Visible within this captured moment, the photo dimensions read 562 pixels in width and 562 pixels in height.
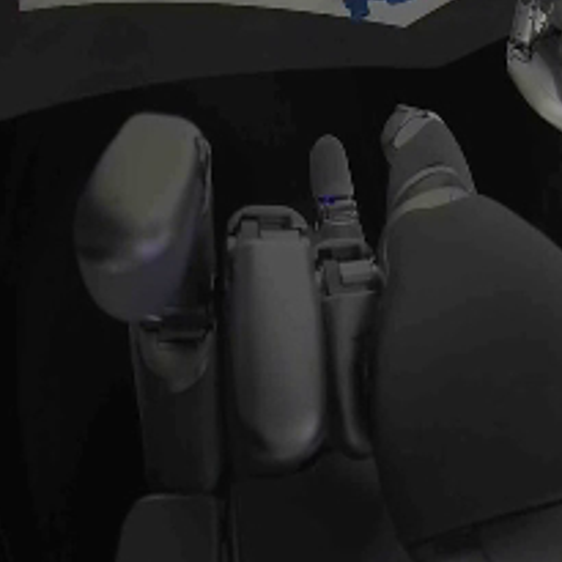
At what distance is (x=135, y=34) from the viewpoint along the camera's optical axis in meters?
0.23

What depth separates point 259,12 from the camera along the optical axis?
0.859 feet

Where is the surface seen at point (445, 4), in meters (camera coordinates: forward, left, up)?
(0.345, -0.175, 0.260)

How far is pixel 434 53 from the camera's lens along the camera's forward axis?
583 mm

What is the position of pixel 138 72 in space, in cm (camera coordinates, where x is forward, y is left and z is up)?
(28.9, 12.8, 13.0)

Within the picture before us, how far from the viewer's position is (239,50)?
32.4cm

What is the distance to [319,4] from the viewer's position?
271mm

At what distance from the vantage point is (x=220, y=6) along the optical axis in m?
0.24

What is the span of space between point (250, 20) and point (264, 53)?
0.266 feet

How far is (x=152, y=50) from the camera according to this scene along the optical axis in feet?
0.86

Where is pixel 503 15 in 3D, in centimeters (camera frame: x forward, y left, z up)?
(44.0, -33.1, 34.3)

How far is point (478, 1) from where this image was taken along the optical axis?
360mm

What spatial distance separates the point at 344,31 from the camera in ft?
1.18
